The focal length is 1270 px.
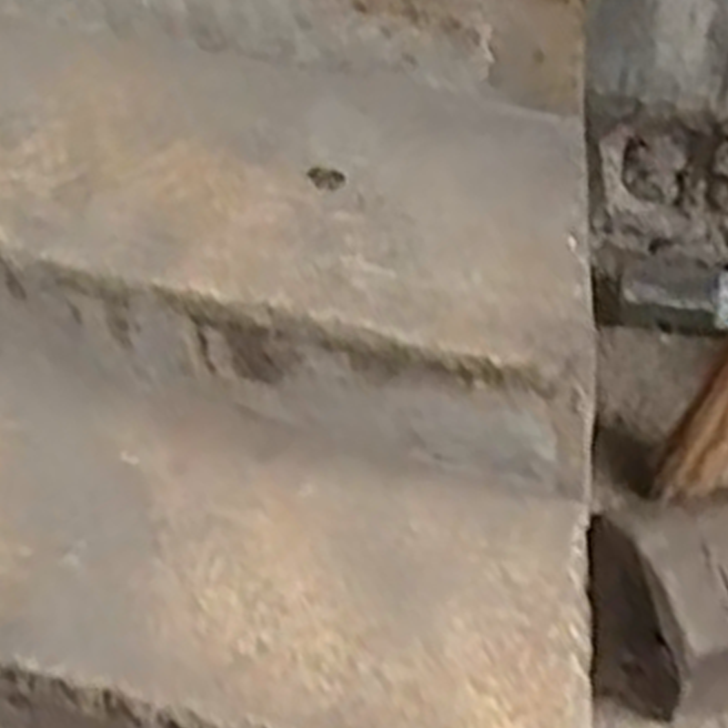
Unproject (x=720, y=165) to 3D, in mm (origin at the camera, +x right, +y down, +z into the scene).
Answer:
(447, -249, 1594)

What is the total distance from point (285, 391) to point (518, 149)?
0.374 meters

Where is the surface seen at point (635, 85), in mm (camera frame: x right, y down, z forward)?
(321, -328, 1504)

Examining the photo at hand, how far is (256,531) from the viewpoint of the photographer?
1.381 metres

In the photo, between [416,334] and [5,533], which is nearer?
[416,334]

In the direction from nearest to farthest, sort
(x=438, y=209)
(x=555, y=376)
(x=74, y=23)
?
(x=555, y=376) → (x=438, y=209) → (x=74, y=23)

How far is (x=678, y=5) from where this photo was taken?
1.420 meters

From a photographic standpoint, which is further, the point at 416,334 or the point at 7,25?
the point at 7,25

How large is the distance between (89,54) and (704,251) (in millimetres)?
822

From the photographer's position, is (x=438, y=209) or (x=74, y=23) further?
(x=74, y=23)

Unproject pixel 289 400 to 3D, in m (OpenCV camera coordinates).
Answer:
(-0.082, 0.041, 1.404)

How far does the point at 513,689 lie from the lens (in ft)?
4.058

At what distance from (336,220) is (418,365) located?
191 mm

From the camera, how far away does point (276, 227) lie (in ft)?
4.482

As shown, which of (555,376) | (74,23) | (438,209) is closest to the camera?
(555,376)

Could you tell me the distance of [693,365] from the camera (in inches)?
63.77

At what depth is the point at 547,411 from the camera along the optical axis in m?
1.261

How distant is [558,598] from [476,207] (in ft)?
1.393

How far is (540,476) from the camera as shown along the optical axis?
1.358 m

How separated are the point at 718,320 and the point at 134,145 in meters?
0.760

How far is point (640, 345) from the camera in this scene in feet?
5.464

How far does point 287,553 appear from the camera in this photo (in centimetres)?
135.8

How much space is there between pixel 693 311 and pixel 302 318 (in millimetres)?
591
